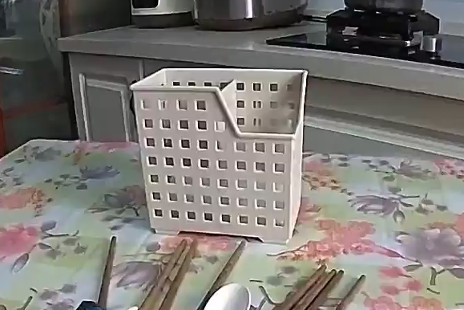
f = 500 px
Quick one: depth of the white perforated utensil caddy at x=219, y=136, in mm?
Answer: 423 mm
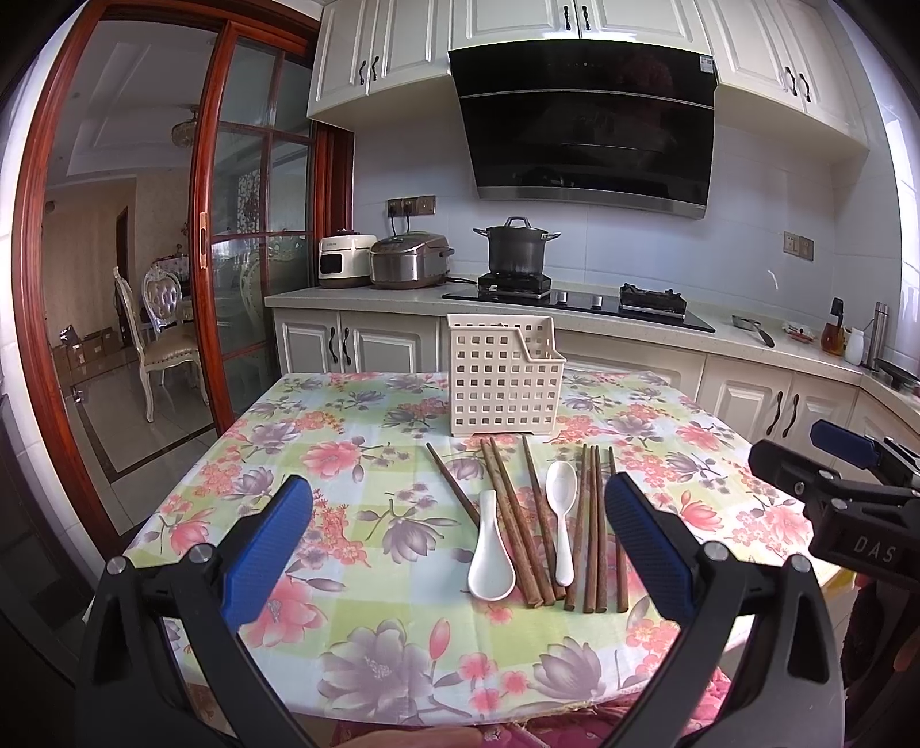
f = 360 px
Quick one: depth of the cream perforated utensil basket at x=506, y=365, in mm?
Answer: 429 mm
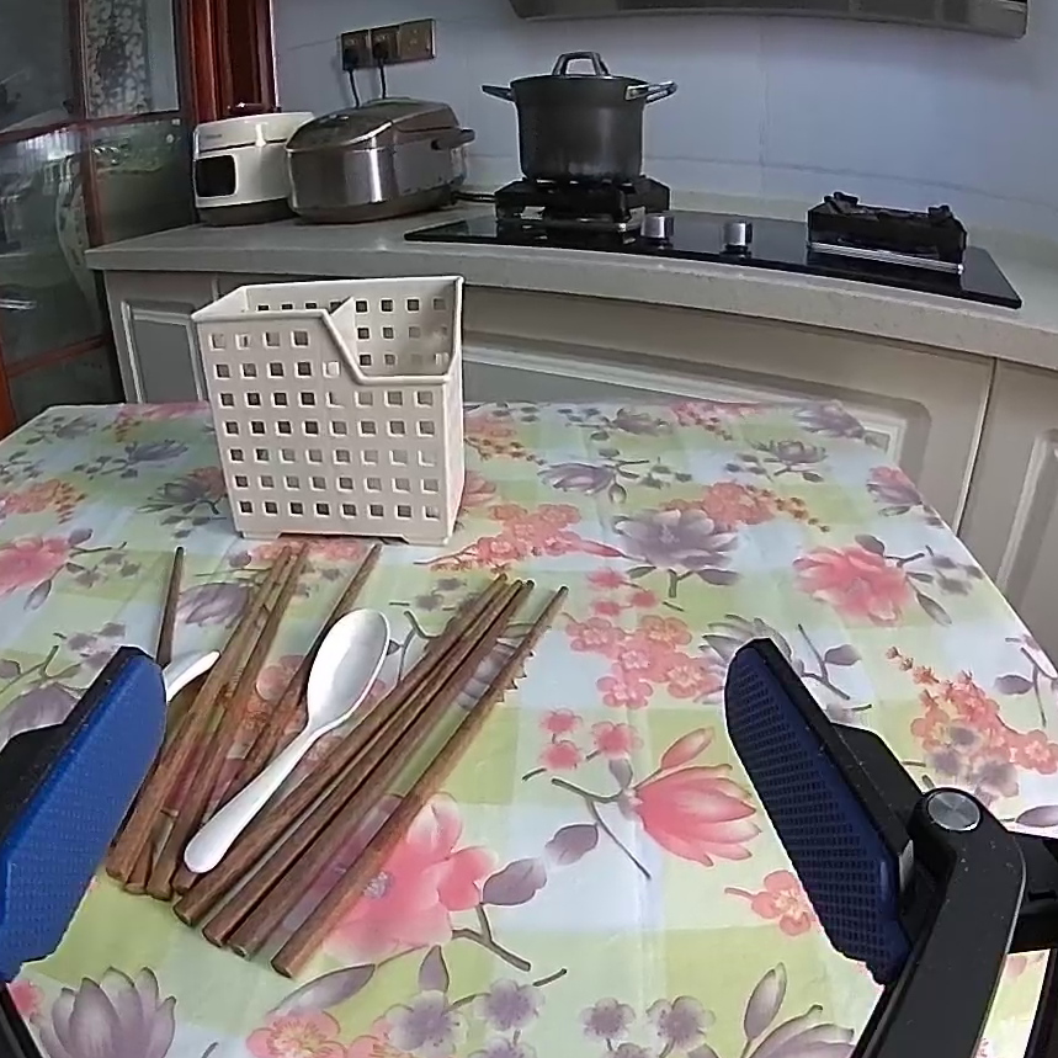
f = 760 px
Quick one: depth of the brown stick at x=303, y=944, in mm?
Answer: 215 mm
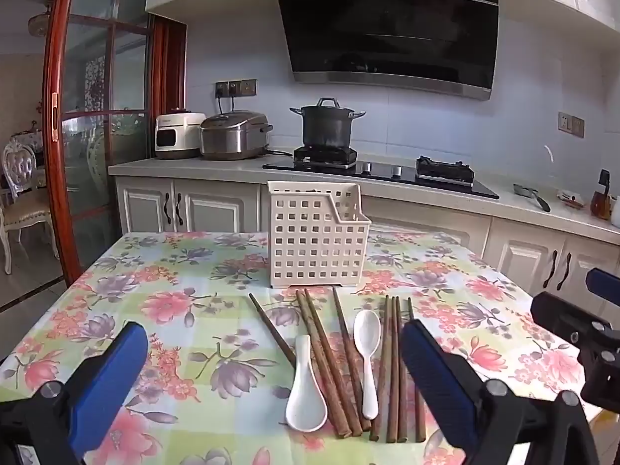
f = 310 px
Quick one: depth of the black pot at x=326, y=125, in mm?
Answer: 1056 mm
